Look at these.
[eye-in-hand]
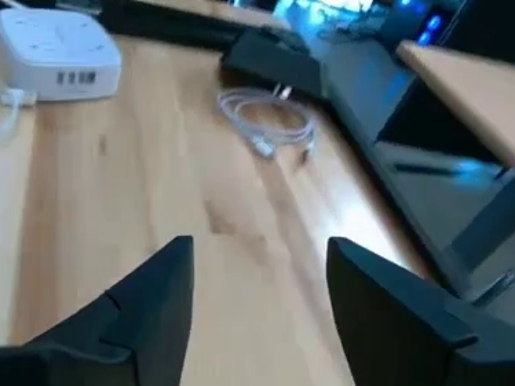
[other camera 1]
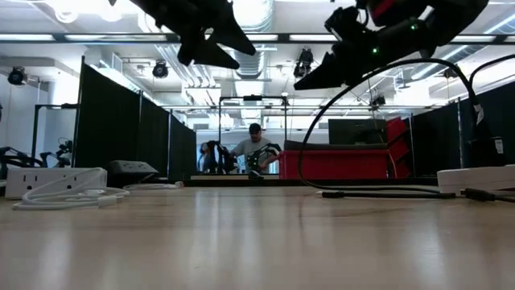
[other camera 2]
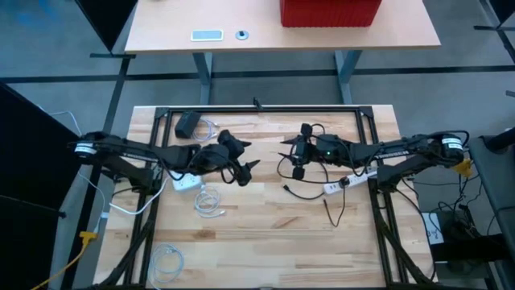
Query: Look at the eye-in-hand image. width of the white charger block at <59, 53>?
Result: 104 millimetres.
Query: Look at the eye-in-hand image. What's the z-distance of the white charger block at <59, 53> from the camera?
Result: 407 millimetres.
